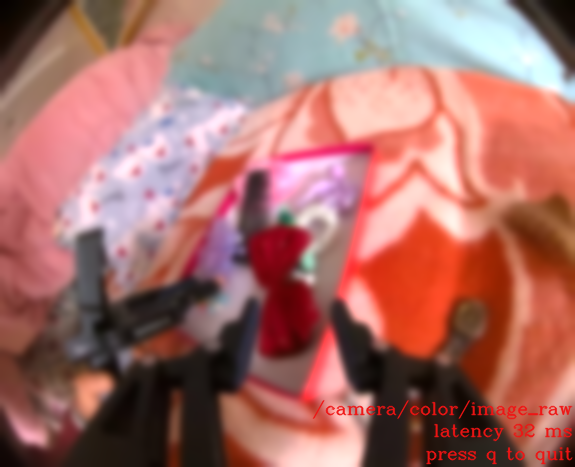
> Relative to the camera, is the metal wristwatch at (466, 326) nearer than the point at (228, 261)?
yep
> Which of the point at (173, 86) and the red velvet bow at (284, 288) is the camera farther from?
the point at (173, 86)
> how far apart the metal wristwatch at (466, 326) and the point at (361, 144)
roughly 24.0 cm
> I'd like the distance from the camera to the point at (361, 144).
roughly 25.5 cm
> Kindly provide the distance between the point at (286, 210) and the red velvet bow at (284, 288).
roughly 8.9 cm
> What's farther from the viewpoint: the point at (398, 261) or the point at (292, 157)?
the point at (292, 157)
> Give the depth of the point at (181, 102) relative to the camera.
roughly 41.3 cm
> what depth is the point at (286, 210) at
roughly 23.8 cm
